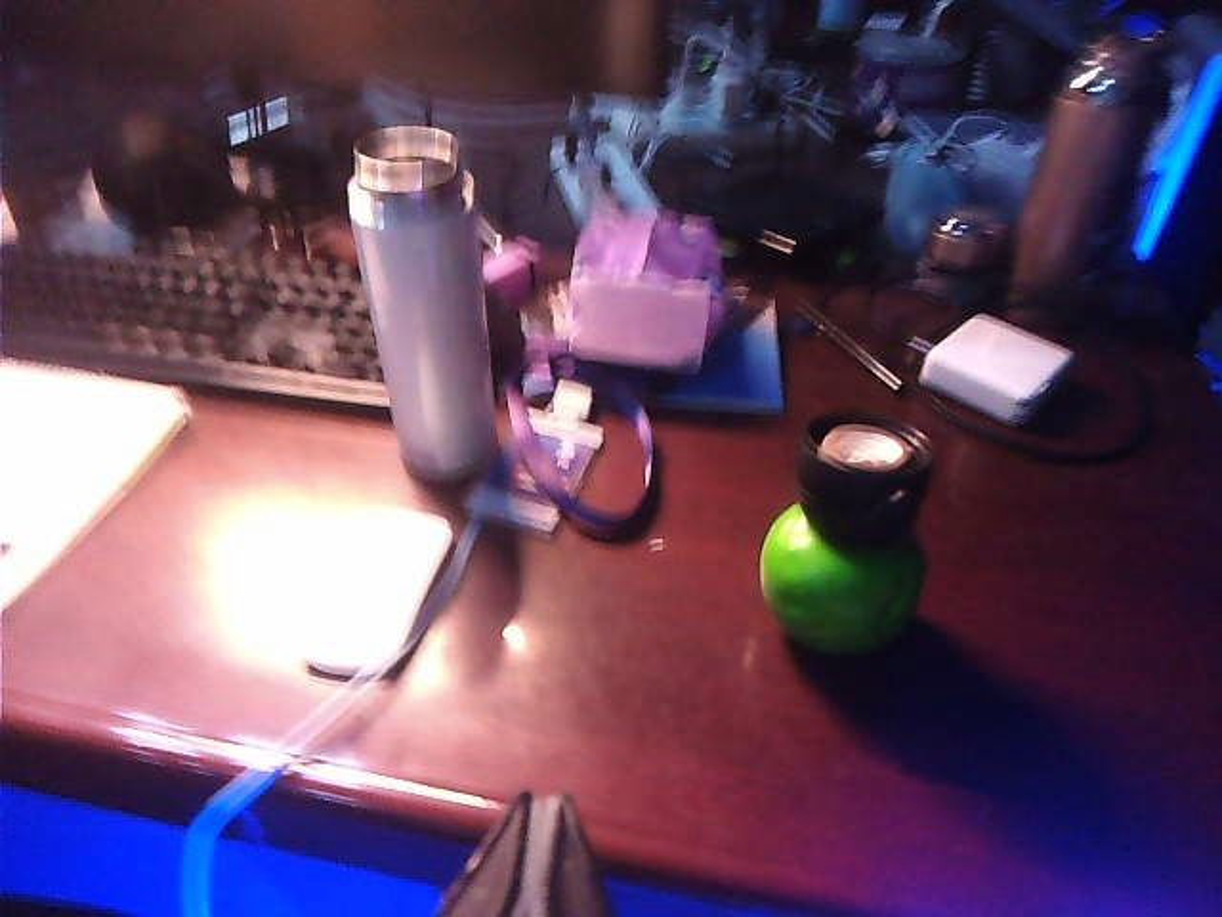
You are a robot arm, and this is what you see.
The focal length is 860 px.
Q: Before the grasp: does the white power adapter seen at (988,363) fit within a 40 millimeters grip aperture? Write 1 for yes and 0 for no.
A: 0
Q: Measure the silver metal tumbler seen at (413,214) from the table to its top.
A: 197 millimeters.
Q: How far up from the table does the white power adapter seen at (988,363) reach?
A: 30 millimeters.
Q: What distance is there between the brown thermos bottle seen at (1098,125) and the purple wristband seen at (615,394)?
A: 398 millimeters.
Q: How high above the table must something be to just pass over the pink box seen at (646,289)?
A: 92 millimeters.
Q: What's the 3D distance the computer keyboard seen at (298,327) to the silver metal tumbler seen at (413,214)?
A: 240 millimeters.
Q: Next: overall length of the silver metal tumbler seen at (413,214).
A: 212 millimeters.
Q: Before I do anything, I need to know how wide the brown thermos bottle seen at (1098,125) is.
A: 71 millimeters.
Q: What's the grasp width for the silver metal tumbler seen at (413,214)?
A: 63 millimeters.
